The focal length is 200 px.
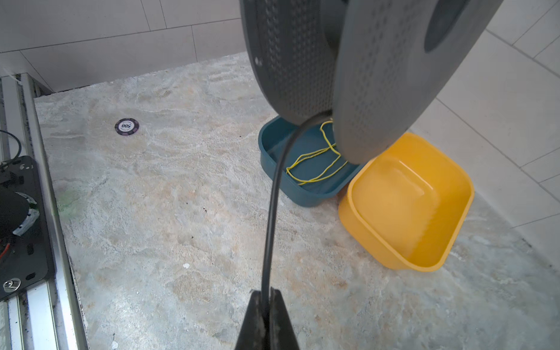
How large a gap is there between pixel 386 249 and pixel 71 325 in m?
0.418

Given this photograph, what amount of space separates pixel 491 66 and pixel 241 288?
58.4 cm

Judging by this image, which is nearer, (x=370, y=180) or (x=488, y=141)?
(x=370, y=180)

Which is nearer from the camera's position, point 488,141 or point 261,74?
point 261,74

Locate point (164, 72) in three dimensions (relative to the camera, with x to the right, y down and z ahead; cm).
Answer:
(-27.2, -22.2, 46.7)

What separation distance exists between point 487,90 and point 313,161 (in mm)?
361

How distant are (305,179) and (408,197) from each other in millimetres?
215

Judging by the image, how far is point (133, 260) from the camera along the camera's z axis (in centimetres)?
26.8

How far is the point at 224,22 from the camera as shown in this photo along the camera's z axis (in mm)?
551

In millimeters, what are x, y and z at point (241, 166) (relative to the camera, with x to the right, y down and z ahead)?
(-74, -12, 382)

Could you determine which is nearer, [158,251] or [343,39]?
[343,39]

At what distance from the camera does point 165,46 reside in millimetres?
503

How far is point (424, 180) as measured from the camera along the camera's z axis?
1.461 feet

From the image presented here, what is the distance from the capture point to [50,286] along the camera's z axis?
23.2 cm

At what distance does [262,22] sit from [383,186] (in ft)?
1.284

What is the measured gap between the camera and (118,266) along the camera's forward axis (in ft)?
0.855

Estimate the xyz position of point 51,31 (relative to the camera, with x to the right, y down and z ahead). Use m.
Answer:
(-0.435, -0.257, 0.374)

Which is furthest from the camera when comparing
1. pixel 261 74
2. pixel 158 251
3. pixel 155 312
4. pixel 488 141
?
pixel 488 141

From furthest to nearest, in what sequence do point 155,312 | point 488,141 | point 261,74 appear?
point 488,141 > point 155,312 > point 261,74

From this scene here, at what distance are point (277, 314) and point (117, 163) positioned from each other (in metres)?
0.391

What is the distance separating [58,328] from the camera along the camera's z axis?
0.707 feet

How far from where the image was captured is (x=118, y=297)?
0.799 ft

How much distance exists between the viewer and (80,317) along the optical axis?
22.6 cm
